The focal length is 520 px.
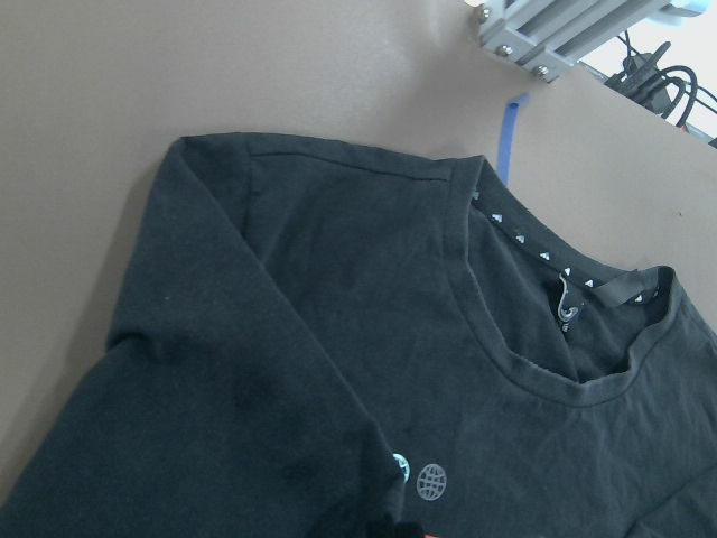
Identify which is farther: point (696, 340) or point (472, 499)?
point (696, 340)

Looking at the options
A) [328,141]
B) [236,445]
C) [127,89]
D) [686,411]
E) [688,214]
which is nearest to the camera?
[236,445]

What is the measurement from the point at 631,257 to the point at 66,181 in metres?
0.361

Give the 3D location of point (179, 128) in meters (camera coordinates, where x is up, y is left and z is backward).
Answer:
(0.067, 0.083, -0.242)

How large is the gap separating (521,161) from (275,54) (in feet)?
0.564

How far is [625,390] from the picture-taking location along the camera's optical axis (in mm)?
338

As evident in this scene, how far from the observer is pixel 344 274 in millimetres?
264

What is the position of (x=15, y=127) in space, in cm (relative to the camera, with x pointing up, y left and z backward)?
(5.9, 13.9, -21.0)

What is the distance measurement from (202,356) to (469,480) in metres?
0.160

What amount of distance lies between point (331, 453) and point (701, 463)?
12.02 inches

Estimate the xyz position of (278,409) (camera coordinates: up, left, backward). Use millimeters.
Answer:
(-56, 33, -211)

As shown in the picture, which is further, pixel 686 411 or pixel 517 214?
pixel 686 411

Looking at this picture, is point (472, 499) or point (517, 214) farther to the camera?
point (517, 214)

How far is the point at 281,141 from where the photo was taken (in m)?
0.256

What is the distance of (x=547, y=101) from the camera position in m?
0.361

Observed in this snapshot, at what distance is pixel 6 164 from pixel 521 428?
0.284 meters

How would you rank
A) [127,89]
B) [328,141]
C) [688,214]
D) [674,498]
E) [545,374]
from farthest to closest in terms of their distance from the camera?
[688,214] → [674,498] → [545,374] → [328,141] → [127,89]

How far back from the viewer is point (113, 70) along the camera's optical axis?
23.2 cm

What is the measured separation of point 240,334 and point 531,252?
7.77 inches

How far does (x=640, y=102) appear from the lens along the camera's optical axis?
508 mm

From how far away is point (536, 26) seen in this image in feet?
1.031

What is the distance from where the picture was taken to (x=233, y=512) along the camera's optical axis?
8.12 inches

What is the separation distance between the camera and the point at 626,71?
0.515m
